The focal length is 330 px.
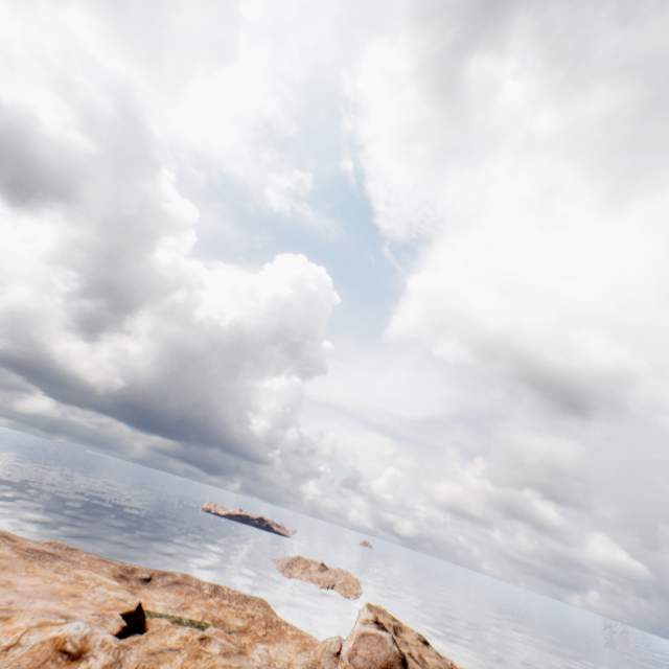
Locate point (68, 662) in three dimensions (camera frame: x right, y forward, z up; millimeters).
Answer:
(-14104, 17734, -17374)

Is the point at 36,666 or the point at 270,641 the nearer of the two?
the point at 36,666

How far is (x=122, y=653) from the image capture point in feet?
62.5

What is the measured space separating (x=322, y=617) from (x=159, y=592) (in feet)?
159

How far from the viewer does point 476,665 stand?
71.7 m

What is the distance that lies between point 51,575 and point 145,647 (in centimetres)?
1320

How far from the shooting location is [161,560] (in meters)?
73.0

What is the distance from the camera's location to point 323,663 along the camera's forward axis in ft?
115

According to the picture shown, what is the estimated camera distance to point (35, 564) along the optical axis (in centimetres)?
2736

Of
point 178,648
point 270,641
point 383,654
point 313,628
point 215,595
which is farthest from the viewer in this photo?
point 313,628

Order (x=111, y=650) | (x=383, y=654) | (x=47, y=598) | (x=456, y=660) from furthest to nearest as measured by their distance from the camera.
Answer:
(x=456, y=660) > (x=383, y=654) > (x=47, y=598) > (x=111, y=650)

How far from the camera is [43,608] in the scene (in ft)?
73.5

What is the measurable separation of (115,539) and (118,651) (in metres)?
75.3

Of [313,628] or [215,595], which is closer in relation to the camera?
[215,595]

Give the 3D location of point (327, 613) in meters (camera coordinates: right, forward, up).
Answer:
(-1.51, 74.12, -61.73)

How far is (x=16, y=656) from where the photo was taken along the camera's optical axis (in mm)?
17344

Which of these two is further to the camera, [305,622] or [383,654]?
[305,622]

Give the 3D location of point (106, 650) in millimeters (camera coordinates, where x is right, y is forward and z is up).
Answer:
(-12920, 18922, -17887)

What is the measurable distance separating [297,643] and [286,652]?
405 centimetres

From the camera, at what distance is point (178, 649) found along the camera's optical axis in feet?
69.7

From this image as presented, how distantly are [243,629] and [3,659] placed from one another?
88.2 feet

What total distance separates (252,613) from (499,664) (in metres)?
72.8

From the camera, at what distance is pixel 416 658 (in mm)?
39562
